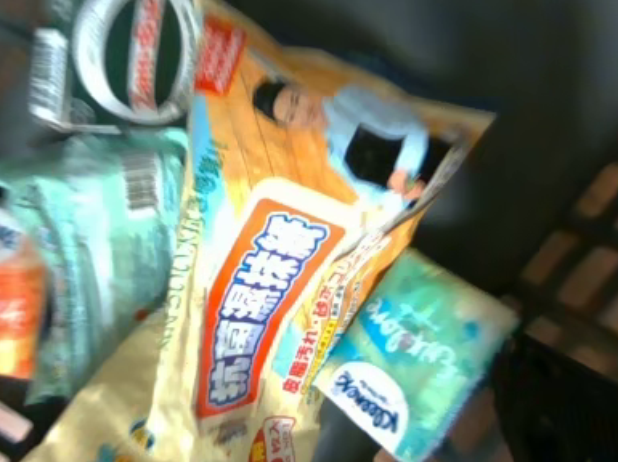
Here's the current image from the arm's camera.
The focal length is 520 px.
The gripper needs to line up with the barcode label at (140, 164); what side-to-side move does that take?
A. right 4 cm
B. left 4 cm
B
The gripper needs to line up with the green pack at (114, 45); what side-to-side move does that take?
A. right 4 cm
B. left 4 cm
B
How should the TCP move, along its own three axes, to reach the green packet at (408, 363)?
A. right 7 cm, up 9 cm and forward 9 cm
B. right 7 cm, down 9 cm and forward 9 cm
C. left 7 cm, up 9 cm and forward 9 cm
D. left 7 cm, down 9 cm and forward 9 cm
B
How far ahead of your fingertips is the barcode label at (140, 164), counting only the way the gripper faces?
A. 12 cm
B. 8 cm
A
